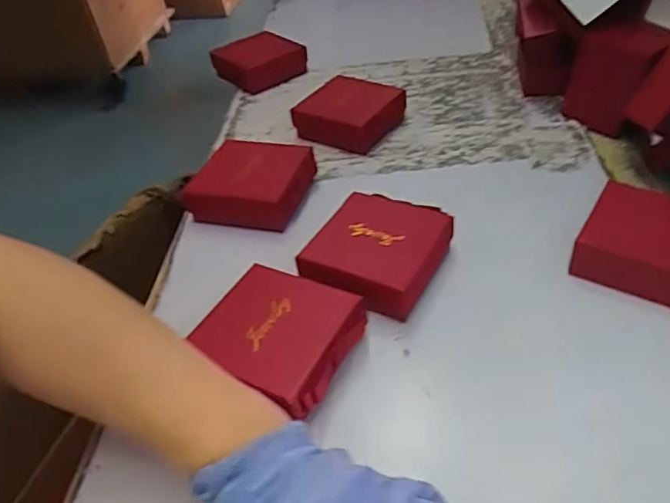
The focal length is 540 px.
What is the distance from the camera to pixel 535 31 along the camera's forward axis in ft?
1.76

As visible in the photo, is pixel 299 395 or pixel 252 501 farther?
pixel 299 395

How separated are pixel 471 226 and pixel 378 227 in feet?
0.43

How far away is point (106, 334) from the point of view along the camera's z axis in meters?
0.29

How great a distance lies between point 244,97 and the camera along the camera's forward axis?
696 millimetres

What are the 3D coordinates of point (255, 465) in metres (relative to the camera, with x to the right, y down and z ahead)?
(-0.036, 0.099, 0.255)

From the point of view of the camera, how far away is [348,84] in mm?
646

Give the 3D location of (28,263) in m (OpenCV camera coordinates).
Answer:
(-0.163, 0.006, 0.305)

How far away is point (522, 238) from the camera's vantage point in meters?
0.49

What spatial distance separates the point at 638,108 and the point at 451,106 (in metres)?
0.22

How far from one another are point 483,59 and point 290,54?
0.820 ft

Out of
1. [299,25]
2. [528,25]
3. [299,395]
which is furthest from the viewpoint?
[299,25]

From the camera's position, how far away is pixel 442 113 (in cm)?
61.4

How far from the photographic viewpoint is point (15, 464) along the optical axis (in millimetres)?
746

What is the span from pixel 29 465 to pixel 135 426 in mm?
582

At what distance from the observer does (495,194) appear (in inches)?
19.82

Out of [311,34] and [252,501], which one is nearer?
[252,501]

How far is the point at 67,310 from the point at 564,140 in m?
0.47

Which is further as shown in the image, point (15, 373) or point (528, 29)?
point (528, 29)

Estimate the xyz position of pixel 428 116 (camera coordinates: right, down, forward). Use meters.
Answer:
(0.107, -0.154, 0.616)

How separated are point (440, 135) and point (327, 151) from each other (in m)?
0.12

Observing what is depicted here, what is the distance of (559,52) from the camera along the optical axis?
1.800 feet

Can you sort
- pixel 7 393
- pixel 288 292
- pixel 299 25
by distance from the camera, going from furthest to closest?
pixel 299 25 → pixel 7 393 → pixel 288 292
